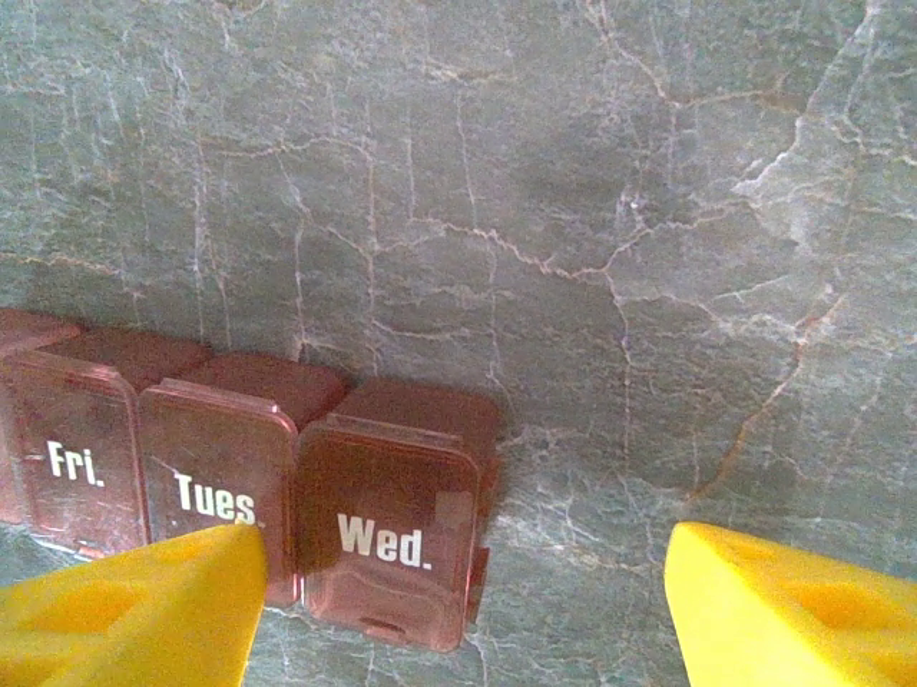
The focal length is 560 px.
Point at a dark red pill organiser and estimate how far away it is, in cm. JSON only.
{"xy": [399, 464], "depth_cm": 8.1}
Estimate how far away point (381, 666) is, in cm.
12.3
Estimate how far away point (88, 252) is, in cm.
11.3
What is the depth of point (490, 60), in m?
0.09
